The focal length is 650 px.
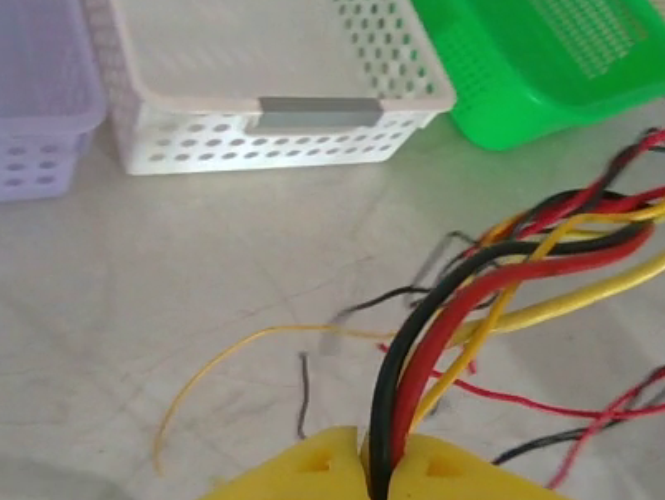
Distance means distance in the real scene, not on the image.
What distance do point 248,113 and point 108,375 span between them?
15.1cm

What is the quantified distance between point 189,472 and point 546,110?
12.81 inches

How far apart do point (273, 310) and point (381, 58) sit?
0.211 m

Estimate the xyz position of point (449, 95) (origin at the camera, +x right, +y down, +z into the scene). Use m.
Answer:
(0.077, -0.102, 0.421)

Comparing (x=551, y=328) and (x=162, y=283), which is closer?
(x=162, y=283)

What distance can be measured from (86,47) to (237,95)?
144 millimetres

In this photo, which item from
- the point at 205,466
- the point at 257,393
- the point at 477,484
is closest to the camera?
the point at 477,484

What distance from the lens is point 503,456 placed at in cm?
40.6

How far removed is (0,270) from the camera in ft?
1.108

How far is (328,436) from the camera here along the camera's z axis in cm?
9.0

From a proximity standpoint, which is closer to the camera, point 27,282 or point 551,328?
point 27,282

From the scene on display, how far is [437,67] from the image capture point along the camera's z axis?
43.0cm

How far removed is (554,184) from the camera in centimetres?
56.0

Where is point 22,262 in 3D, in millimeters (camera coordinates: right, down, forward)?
(-159, 6, 344)

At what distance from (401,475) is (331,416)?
30.3cm

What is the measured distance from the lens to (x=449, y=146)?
0.525 m

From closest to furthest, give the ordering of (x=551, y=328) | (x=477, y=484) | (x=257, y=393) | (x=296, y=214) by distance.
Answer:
(x=477, y=484) < (x=257, y=393) < (x=296, y=214) < (x=551, y=328)

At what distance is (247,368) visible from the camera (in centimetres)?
36.6

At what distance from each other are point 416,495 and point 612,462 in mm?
427

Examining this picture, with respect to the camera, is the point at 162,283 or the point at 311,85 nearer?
the point at 162,283

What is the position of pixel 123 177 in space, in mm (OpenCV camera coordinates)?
(-123, -43, 390)

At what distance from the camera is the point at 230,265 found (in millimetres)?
392

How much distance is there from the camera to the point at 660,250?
57.9 cm
